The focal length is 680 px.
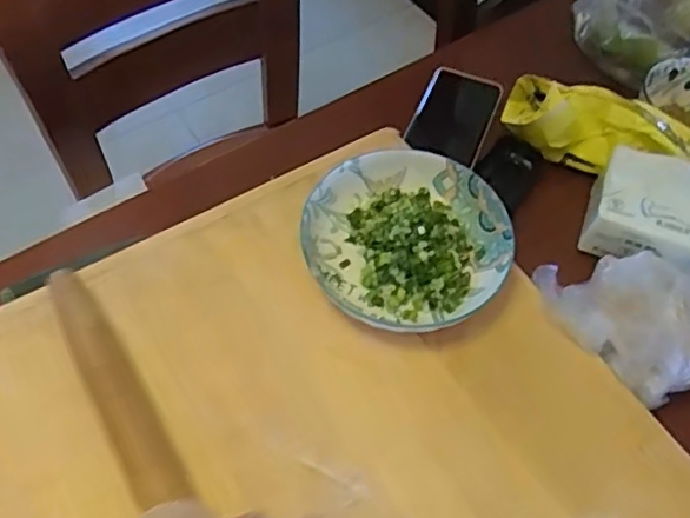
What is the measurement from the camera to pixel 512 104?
719 mm

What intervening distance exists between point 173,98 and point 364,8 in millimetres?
687

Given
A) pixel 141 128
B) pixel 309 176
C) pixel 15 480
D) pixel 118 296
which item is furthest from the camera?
pixel 141 128

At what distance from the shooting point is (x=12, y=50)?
0.79 meters

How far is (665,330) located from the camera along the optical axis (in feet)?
1.73

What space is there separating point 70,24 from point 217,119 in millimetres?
923

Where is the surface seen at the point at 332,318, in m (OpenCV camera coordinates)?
(-0.010, 0.047, 0.538)

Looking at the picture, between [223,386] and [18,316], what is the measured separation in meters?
0.18

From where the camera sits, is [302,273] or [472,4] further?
[472,4]

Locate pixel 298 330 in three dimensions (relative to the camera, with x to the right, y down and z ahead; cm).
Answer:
(-3.6, 5.6, 53.2)

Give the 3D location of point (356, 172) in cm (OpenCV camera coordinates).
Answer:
(1.0, -7.7, 60.6)

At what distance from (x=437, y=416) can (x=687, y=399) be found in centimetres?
22.3

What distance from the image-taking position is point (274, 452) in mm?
495

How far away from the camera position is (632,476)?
49.7 cm

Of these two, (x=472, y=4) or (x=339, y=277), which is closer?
(x=339, y=277)

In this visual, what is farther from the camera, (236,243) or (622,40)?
(622,40)

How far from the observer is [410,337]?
21.53 inches

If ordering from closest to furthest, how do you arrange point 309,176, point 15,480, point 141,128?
point 15,480 < point 309,176 < point 141,128

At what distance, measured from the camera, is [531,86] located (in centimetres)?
68.7

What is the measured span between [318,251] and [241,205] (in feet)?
0.28

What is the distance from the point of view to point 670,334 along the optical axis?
0.53 meters

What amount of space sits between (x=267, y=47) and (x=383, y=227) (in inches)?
21.92

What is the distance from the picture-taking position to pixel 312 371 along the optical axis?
52.2 centimetres
